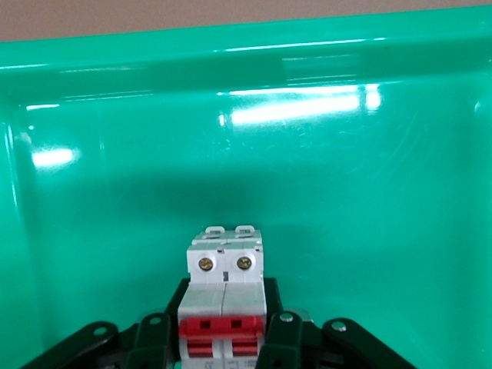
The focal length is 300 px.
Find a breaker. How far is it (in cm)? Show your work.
Location: (223, 307)
Opposite edges: (183, 297), (264, 297)
Apparent size = 264 − 183 = 81 px
Actual size ≈ 3.5 cm
Distance from the camera = focal length × actual size ÷ apparent size = 300 × 3.5 ÷ 81 = 13.0 cm
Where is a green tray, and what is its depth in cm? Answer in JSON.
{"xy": [335, 134], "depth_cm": 17.1}
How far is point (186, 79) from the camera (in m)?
0.156
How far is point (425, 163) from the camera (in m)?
0.172
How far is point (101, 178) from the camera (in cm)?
17.6
